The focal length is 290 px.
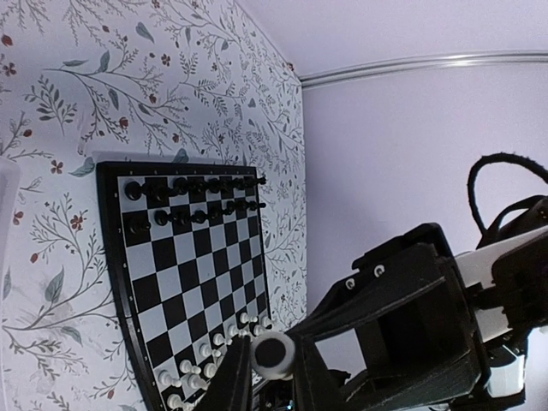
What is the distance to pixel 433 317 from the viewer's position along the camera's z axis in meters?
0.120

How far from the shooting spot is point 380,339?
145 mm

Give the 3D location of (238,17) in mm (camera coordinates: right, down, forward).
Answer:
(-63, -348, 478)

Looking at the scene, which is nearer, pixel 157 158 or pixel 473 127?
pixel 157 158

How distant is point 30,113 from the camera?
170 millimetres

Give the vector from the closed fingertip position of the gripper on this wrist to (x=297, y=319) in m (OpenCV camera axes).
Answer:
(0.060, 0.224, 0.548)

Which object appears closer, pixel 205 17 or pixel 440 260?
pixel 440 260

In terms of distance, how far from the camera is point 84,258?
0.700 ft

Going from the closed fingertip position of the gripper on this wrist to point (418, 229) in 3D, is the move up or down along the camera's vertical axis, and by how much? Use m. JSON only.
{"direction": "up", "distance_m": 0.036}

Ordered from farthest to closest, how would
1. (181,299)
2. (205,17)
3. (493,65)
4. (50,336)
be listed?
(493,65) → (205,17) → (181,299) → (50,336)

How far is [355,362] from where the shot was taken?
0.685 meters

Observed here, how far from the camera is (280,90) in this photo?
63.8 centimetres

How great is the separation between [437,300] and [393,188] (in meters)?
0.616

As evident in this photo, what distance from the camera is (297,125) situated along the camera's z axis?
0.724 metres

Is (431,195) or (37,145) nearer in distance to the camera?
(37,145)

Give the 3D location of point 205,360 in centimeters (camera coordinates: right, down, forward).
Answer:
(-8.1, 19.5, 31.8)

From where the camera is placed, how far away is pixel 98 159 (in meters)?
0.233

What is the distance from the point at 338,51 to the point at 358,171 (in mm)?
321

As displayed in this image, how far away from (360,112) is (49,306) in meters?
0.789

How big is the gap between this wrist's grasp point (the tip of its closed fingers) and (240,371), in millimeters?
25

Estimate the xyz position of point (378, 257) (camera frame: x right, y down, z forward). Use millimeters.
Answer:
(64, 34, 166)

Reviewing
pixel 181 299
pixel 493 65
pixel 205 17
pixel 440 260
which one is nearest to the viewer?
pixel 440 260

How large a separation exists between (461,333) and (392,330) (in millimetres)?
45

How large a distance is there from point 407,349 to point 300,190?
1.905 feet

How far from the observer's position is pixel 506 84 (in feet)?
1.902

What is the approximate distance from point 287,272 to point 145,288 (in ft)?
1.256

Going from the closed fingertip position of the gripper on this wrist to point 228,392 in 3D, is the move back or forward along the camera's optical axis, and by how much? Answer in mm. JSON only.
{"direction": "back", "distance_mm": 32}
